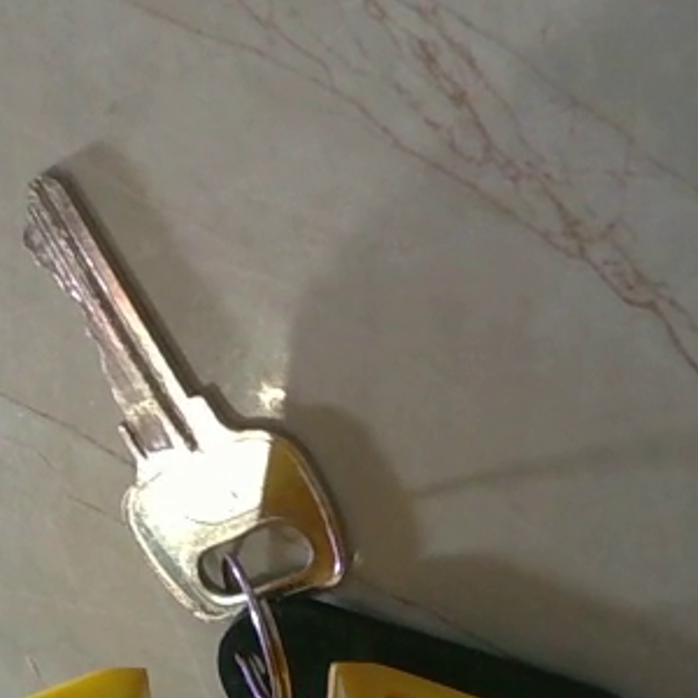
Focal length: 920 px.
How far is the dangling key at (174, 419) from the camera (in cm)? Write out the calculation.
True size: about 5.2 cm
Endpoints: (33, 183), (280, 594)
Size in the image = sqrt((280 - 33)^2 + (594 - 183)^2) = 480 px
Depth = focal length * true size / size in the image = 920 * 5.2 / 480 = 10.0 cm
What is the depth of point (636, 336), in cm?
7.7
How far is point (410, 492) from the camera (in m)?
0.091
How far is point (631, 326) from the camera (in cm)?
7.6
